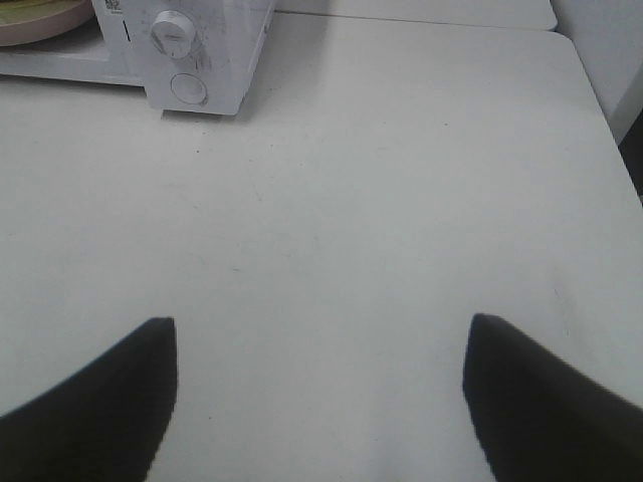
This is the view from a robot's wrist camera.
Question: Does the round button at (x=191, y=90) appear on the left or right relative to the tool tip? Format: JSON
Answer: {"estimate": "left"}

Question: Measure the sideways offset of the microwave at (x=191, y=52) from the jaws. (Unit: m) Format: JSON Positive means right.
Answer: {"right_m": -0.113}

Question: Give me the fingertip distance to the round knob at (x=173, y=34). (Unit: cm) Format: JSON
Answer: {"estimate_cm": 39.4}

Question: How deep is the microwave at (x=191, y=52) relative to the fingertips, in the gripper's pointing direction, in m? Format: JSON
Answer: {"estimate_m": 0.395}

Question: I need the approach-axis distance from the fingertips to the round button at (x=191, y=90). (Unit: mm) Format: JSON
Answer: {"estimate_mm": 418}

